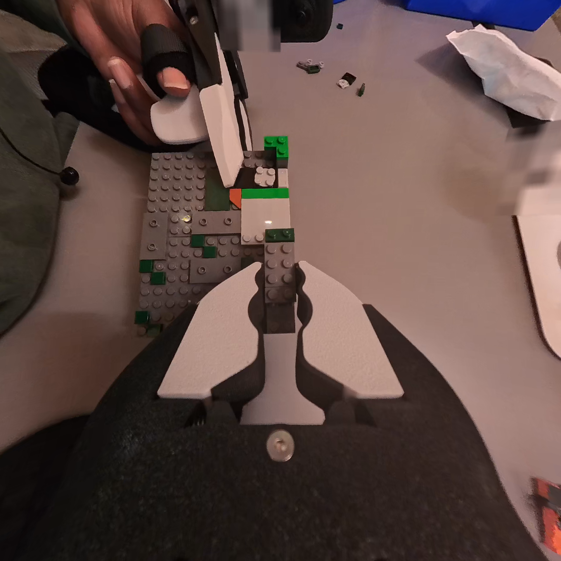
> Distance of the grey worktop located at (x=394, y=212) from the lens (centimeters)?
Its depth is about 26.8 centimeters.
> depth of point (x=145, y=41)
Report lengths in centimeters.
About 13.9 centimeters from the camera.
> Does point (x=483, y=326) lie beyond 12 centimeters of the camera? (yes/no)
Yes
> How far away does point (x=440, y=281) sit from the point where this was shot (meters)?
Somewhere near 0.247 meters.
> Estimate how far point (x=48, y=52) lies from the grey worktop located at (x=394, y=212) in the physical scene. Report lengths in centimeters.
That's roughly 45.4 centimeters.
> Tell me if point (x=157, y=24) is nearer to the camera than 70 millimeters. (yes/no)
No
